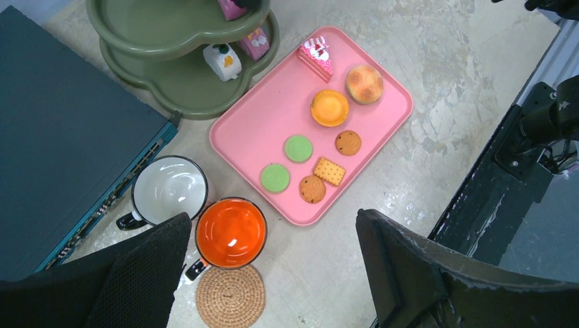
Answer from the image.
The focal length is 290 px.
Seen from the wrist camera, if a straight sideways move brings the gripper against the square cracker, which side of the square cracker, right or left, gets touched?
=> Left.
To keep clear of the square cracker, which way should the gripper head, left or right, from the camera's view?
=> Left.
